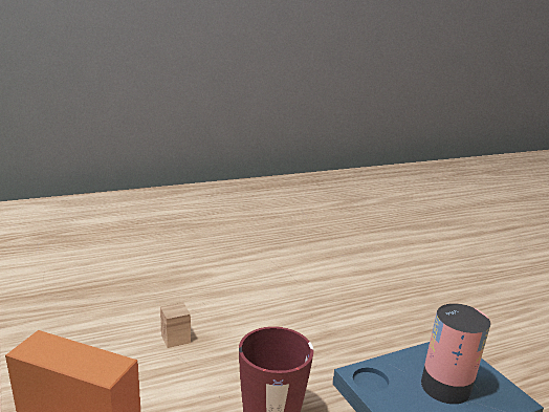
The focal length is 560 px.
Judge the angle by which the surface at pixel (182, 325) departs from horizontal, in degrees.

90

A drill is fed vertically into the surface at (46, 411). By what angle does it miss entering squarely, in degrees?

90

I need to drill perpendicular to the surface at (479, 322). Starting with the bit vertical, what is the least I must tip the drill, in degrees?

0

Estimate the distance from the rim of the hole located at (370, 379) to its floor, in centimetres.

0.4

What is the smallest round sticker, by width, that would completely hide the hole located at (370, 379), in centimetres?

2.6

